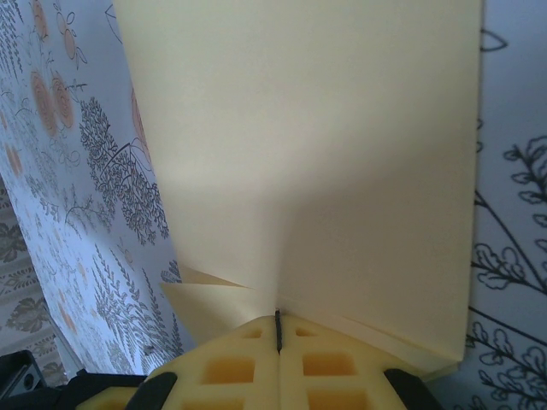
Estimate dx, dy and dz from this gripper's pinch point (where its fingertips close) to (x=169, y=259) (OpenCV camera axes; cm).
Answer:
(-4.5, -1.3, 4.3)

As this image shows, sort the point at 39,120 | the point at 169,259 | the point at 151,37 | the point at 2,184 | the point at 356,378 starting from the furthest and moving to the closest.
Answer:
the point at 2,184 → the point at 39,120 → the point at 169,259 → the point at 151,37 → the point at 356,378

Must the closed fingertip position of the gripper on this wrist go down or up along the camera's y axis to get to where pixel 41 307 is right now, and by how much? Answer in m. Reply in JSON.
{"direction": "down", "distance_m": 0.146}

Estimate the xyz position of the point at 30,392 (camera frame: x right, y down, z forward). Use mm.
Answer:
(-83, 63, 111)

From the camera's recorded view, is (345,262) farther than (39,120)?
No

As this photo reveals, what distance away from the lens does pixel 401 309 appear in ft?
0.213

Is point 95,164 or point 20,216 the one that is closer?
point 95,164

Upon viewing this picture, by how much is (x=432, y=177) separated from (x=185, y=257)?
3.74 inches

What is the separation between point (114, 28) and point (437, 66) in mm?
111

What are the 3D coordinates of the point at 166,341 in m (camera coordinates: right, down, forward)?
(-0.056, 0.070, 0.169)

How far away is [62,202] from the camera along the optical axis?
0.247m

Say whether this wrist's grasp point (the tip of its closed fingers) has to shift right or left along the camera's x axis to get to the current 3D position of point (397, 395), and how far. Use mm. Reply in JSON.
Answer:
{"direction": "right", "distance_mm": 19}

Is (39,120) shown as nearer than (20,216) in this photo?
Yes

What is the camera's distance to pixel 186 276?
5.03 inches

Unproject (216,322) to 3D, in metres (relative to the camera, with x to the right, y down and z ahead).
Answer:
(-0.021, 0.043, 0.120)

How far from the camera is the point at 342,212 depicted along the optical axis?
0.225ft

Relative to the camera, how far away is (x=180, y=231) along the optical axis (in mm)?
121

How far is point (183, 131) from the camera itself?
0.101 m

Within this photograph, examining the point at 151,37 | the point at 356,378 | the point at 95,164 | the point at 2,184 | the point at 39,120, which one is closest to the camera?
the point at 356,378

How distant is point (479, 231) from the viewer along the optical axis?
0.167 feet

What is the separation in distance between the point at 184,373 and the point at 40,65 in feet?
0.667

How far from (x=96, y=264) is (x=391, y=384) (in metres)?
0.222

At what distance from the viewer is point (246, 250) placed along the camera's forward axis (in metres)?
0.096

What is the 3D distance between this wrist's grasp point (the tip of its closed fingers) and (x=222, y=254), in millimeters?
29

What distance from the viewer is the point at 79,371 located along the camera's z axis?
49.6cm

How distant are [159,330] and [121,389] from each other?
54 millimetres

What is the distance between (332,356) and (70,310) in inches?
15.85
